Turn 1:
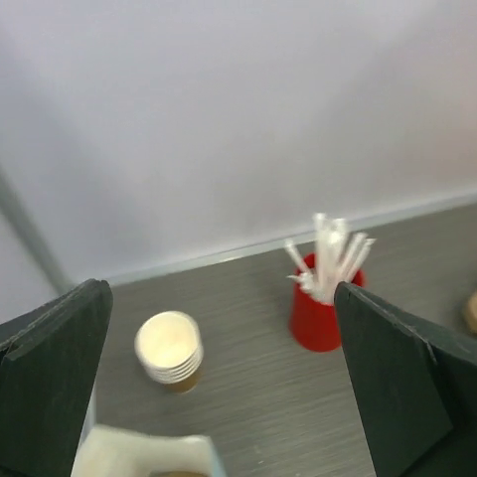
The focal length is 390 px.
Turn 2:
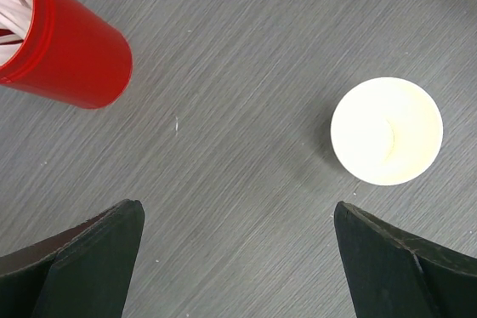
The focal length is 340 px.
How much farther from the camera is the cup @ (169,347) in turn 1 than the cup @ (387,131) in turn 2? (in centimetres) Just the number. 20.7
